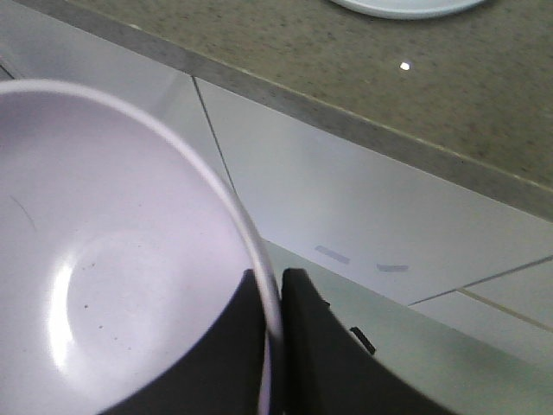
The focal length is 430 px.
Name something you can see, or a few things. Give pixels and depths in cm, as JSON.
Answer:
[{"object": "bowl", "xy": [113, 258], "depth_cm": 16.3}]

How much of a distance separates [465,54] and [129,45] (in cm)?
30.2

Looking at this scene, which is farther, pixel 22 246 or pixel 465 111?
pixel 465 111

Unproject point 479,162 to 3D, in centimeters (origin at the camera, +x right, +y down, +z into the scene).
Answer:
(15.3, -2.3, 32.6)

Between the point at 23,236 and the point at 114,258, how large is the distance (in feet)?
0.109

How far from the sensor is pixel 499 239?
433 millimetres

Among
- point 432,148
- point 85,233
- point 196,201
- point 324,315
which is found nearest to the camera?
point 324,315

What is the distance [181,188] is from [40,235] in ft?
0.202

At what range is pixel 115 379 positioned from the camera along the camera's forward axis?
0.159m

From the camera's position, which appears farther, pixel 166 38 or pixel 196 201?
pixel 166 38

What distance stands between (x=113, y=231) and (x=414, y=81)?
0.278 meters

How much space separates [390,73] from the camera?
0.354 metres

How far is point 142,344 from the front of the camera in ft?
0.526

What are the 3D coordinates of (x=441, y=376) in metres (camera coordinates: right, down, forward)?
(0.374, 0.417, 0.985)

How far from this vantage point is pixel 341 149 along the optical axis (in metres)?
0.400

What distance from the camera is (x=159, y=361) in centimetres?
15.7

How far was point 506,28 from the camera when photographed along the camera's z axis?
36.5 cm

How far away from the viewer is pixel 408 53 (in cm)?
36.0
